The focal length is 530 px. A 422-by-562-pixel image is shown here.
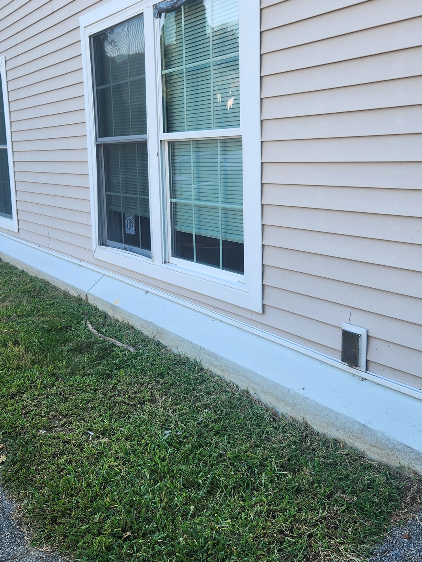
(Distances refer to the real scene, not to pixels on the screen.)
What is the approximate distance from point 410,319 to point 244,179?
1105mm

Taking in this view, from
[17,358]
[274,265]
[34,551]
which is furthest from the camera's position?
[17,358]

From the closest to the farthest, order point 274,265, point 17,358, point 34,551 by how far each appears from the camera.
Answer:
1. point 34,551
2. point 274,265
3. point 17,358

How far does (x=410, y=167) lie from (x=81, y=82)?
3009 mm

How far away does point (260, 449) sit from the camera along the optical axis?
232 centimetres

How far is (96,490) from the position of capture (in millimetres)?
2079

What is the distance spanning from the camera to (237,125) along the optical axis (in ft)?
9.45

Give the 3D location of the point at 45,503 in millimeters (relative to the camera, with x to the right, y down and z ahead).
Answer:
(-628, 838, 2051)

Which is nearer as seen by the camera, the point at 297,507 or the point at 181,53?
the point at 297,507

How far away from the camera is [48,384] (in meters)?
2.99

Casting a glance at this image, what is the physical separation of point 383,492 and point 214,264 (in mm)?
1622

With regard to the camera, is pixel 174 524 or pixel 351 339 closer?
pixel 174 524

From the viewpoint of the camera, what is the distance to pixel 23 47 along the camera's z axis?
200 inches

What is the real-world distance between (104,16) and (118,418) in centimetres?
282

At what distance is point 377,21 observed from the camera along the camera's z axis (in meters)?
2.09

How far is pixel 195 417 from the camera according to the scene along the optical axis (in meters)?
2.61

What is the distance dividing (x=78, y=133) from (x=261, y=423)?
296 cm

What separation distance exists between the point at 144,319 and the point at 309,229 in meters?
1.49

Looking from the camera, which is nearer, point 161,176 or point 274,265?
point 274,265

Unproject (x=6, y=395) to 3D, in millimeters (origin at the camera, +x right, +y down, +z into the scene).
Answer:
(-1111, 616, 2887)

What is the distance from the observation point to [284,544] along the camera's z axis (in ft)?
5.97

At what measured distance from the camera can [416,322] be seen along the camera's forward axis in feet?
7.23

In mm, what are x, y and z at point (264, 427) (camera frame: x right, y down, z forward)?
(240, 664, 2505)
